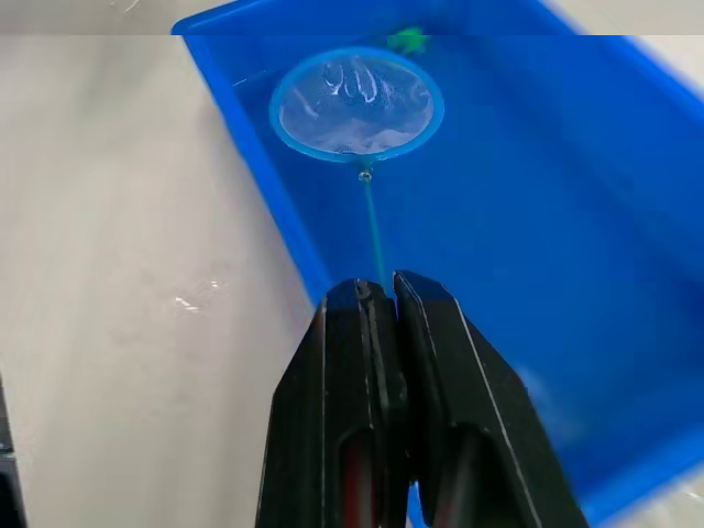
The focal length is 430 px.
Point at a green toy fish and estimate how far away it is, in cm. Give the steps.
Location: (409, 41)
Edges: (387, 41), (426, 41)
Apparent span = 426 - 387 = 39 px
Physical span ≈ 2.8 cm
Distance = focal length · physical span / apparent span = 430 · 2.8 / 39 = 30.9 cm
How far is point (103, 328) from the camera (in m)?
0.256
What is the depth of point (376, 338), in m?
0.067
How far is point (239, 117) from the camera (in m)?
0.234
